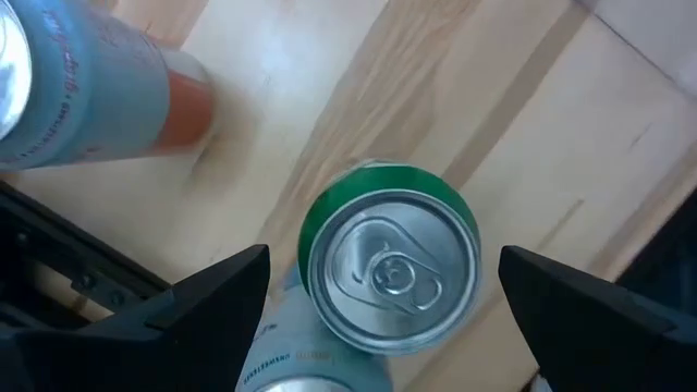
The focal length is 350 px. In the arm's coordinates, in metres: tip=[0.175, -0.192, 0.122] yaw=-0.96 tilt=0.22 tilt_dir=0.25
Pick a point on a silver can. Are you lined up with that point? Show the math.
Silver can: pixel (285, 365)
Going straight down, the gripper lands at: (384, 259)
Gap right in the picture ≈ -0.032 m
Gap up in the picture ≈ -0.037 m
Picture right, in the arm's axes = (cos(yaw), sin(yaw)) = (cos(-0.96), sin(-0.96)) = (0.574, -0.819)
Picture up, in the arm's axes = (-sin(yaw), cos(yaw)) = (0.819, 0.574)
Move = gap right * picture right + gap up * picture up = -0.032 * (0.574, -0.819) + (-0.037) * (0.819, 0.574) = (-0.049, 0.005) m
Goal = tip + move = (0.175, -0.192) + (-0.049, 0.005) = (0.126, -0.187) m
Length of the move = sqrt((-0.049)^2 + 0.005^2) = 0.049 m
Lined up (within 0.02 m)? 0.049 >= 0.02, so no
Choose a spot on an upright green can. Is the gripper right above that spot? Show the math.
Upright green can: pixel (393, 267)
Going straight down, the gripper lands at: (384, 259)
Gap right in the picture ≈ 0.002 m
Gap up in the picture ≈ -0.002 m
Picture right, in the arm's axes = (cos(yaw), sin(yaw)) = (cos(-0.96), sin(-0.96)) = (0.574, -0.819)
Picture up, in the arm's axes = (-sin(yaw), cos(yaw)) = (0.819, 0.574)
Move = gap right * picture right + gap up * picture up = 0.002 * (0.574, -0.819) + (-0.002) * (0.819, 0.574) = (0.000, -0.003) m
Goal = tip + move = (0.175, -0.192) + (0.000, -0.003) = (0.175, -0.195) m
Length of the move = sqrt(0.000^2 + (-0.003)^2) = 0.003 m
Lined up (within 0.02 m)? 0.003 < 0.02, so yes
